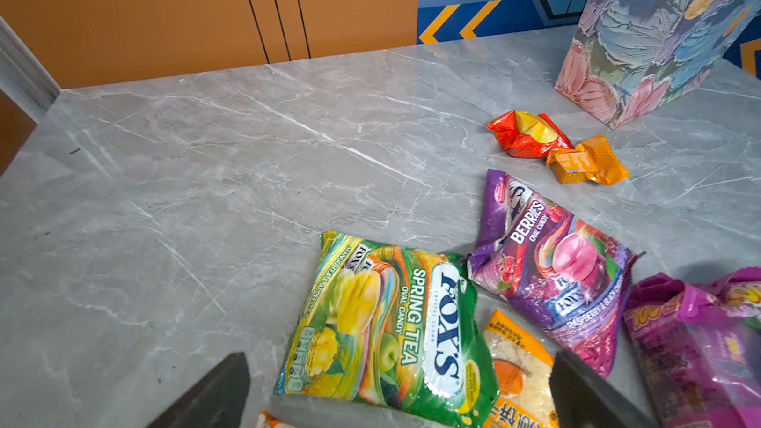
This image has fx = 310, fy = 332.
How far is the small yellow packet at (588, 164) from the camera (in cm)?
34.5
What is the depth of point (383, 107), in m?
0.471
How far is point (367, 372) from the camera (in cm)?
22.9
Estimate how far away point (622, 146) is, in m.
0.422
